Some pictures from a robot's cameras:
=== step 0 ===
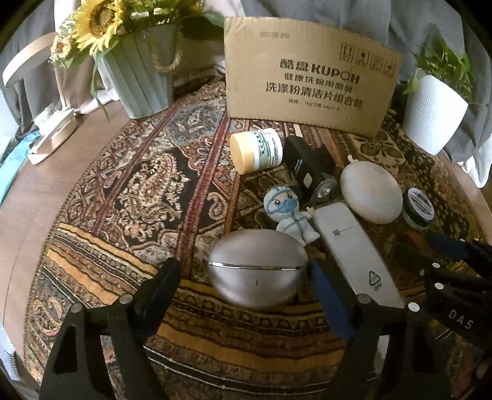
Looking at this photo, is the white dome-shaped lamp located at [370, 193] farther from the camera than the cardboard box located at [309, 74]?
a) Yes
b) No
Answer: b)
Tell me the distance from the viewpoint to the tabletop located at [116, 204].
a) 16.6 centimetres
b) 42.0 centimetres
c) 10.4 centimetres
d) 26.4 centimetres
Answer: a)
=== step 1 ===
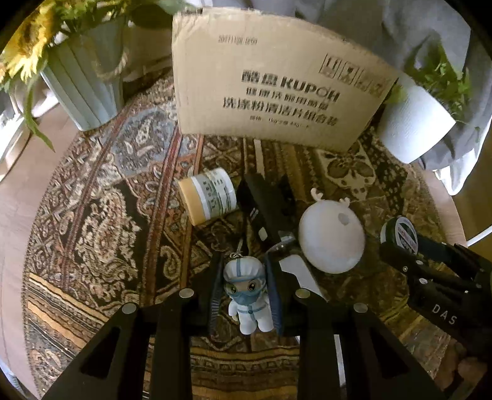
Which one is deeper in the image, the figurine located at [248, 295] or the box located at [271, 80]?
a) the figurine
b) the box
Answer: b)
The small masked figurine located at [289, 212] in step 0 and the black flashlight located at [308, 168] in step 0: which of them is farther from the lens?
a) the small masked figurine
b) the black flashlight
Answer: b)
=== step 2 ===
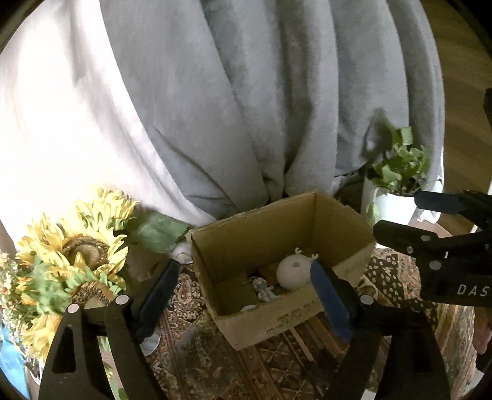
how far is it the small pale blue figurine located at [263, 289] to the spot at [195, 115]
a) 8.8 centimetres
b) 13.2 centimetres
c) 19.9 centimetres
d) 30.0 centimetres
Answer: d)
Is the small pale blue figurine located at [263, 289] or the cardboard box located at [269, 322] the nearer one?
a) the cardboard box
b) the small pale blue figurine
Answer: a)
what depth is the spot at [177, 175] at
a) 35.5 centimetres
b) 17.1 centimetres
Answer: a)
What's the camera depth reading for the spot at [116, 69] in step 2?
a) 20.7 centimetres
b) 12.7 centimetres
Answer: a)
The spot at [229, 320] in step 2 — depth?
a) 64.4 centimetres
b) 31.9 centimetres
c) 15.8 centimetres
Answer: c)
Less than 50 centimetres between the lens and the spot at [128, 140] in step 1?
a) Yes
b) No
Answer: a)
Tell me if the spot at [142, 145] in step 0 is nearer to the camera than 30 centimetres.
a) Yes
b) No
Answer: a)
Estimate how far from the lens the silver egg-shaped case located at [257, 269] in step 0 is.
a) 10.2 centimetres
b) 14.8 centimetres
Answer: a)
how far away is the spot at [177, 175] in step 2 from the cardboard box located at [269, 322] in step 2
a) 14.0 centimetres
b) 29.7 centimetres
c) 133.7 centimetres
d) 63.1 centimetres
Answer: b)
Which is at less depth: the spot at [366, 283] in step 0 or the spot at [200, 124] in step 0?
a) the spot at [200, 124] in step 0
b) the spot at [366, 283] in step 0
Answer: b)
